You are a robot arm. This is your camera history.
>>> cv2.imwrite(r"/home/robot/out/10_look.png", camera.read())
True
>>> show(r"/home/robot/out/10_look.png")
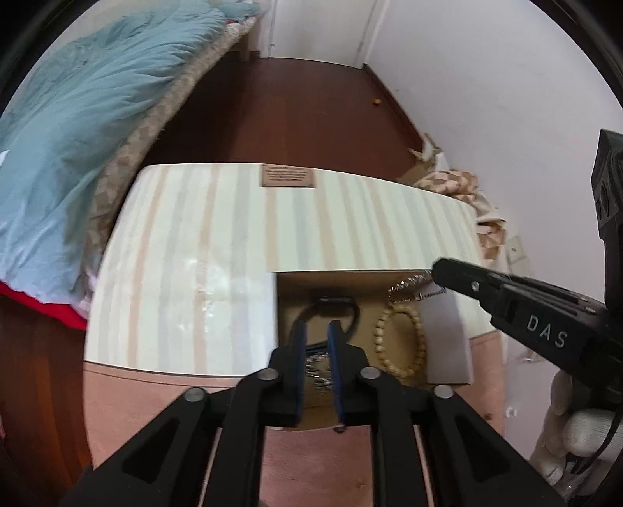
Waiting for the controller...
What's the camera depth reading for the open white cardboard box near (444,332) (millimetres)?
217
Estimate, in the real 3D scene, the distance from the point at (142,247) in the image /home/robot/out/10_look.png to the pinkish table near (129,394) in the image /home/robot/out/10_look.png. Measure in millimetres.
172
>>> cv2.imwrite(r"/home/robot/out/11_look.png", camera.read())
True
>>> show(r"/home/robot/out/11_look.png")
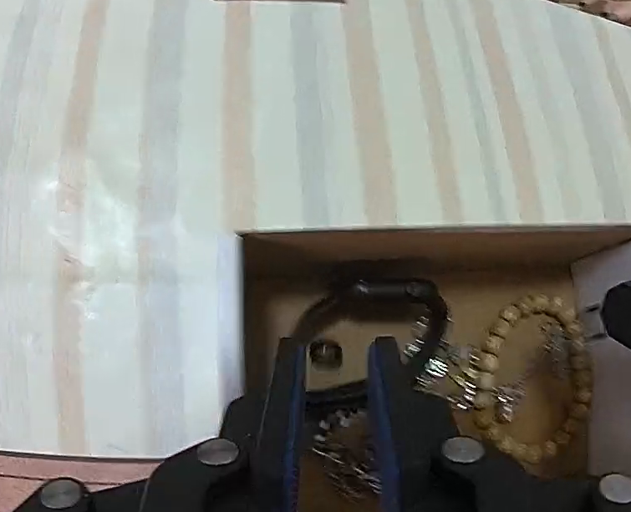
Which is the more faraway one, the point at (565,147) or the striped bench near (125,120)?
point at (565,147)
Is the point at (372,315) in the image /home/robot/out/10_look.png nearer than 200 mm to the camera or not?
No.
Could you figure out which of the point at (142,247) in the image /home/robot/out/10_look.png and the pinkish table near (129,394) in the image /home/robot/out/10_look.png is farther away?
point at (142,247) in the image /home/robot/out/10_look.png
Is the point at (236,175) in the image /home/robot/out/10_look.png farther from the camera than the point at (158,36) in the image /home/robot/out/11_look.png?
Yes.
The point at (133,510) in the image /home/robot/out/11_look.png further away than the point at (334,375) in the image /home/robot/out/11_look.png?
No.
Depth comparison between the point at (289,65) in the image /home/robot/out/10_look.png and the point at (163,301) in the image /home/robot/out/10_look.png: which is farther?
point at (289,65) in the image /home/robot/out/10_look.png
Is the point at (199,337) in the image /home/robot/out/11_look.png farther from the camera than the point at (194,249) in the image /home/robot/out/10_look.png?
No.
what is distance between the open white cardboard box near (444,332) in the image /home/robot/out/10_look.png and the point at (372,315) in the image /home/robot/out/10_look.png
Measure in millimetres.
83
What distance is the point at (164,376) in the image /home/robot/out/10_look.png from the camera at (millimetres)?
187
